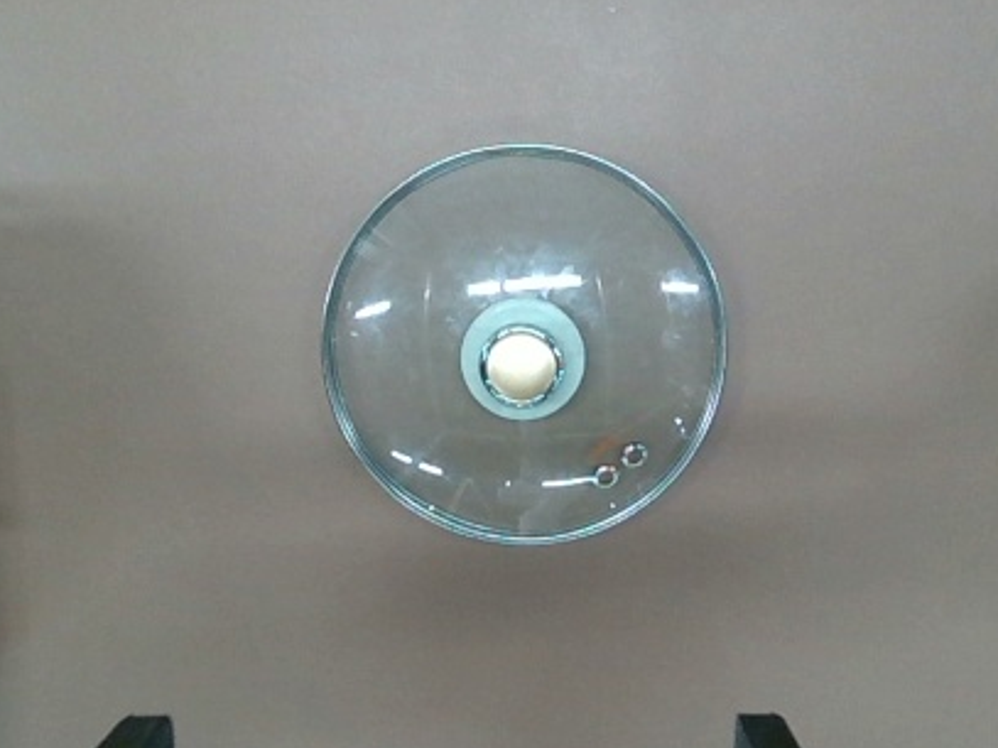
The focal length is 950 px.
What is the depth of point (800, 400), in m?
0.565
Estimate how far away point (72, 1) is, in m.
0.544
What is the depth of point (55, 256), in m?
0.568
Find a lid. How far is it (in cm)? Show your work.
Pixel: (528, 342)
Endpoints: (324, 344), (724, 344)
Apparent span = 724 - 324 = 400 px
Physical span ≈ 23.7 cm
Distance = focal length * physical span / apparent span = 950 * 23.7 / 400 = 56.3 cm
